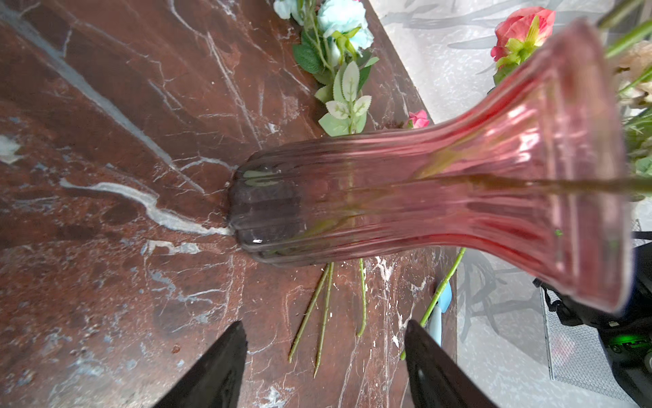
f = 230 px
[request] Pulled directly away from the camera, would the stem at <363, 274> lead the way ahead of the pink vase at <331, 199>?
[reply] yes
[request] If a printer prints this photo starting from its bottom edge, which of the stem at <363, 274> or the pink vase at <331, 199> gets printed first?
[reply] the stem
